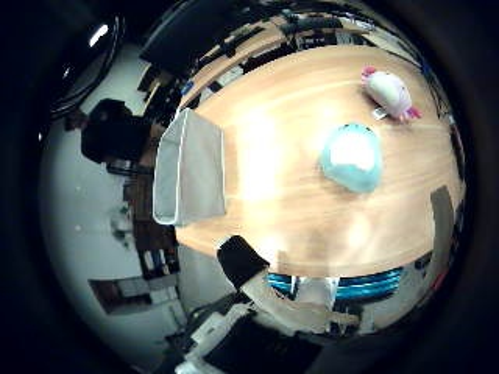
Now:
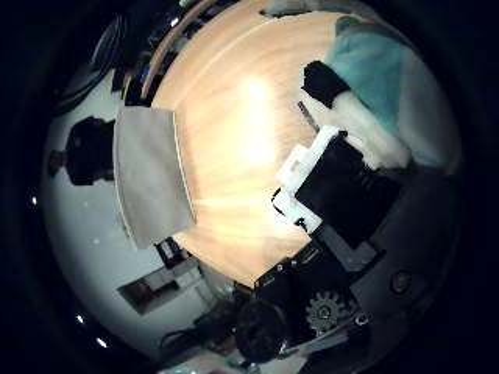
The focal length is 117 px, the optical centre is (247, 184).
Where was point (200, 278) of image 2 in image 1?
[176, 299]
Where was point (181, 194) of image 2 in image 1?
[220, 187]
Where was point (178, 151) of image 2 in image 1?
[222, 158]
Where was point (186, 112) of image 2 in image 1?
[235, 134]
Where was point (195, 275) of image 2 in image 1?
[171, 294]
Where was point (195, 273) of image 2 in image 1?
[172, 293]
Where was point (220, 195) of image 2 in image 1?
[258, 188]
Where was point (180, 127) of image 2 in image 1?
[226, 142]
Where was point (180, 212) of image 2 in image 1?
[216, 201]
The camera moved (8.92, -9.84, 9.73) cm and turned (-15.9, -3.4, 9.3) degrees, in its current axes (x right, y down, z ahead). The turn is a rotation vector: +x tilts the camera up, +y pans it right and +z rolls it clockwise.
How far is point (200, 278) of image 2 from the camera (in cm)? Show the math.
Same point in image 1: (176, 299)
Lens distortion: too large to triangulate
Depth by eye: about 250.1 cm
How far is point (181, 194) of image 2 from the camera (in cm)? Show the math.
Same point in image 1: (220, 187)
Lens distortion: too large to triangulate
Depth by eye: about 25.8 cm
